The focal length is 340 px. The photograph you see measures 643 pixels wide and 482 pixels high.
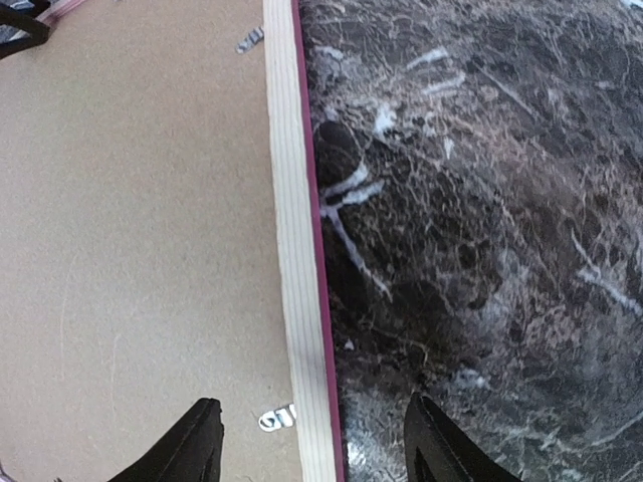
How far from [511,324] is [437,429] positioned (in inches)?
3.11

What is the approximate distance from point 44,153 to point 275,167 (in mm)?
178

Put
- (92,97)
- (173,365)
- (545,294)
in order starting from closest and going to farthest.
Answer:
(545,294) → (173,365) → (92,97)

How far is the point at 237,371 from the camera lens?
0.139m

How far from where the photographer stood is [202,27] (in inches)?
6.39

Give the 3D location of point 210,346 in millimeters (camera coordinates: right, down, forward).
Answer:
(-45, 46, 142)

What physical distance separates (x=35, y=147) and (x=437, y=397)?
291mm

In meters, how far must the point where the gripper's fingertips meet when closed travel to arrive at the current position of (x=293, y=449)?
0.054

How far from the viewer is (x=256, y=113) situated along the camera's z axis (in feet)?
0.491

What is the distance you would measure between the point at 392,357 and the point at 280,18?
0.162 m

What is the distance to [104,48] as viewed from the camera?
18.1 centimetres

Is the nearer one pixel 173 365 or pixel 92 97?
pixel 173 365

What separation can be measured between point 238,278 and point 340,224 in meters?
0.049

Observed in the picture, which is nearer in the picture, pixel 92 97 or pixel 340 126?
pixel 340 126

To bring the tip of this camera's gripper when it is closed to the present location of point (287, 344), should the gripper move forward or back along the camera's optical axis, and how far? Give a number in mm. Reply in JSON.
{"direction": "forward", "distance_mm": 41}

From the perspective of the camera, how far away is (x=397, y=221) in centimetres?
14.1

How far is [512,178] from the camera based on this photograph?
13.1 centimetres

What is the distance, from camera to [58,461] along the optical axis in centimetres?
16.2

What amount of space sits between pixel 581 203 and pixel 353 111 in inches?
4.51

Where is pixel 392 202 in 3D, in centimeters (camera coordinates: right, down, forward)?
(3.4, -1.7, 14.2)

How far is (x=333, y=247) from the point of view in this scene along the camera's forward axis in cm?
14.6

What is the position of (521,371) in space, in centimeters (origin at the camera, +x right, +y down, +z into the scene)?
(9.2, 5.7, 12.4)

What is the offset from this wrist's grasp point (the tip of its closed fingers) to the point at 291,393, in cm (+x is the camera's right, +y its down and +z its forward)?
(-0.9, 1.1, 4.0)

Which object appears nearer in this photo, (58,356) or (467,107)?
(467,107)

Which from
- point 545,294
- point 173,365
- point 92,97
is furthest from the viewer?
point 92,97

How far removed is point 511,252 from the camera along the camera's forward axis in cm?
13.0

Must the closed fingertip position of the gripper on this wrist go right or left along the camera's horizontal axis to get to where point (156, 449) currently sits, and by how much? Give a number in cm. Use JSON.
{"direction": "left", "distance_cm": 3.5}
